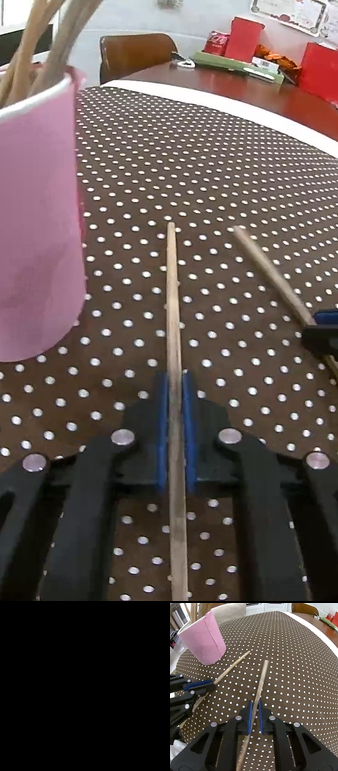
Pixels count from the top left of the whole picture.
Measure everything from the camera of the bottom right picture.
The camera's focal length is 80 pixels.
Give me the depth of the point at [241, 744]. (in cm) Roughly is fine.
10 cm
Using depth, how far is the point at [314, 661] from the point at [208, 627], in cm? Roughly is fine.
23 cm
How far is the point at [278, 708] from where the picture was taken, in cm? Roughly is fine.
12 cm
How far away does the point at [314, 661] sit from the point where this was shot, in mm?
139 mm
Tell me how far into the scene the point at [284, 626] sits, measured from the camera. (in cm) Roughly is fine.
19 cm
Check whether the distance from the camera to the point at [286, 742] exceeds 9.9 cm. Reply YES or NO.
NO
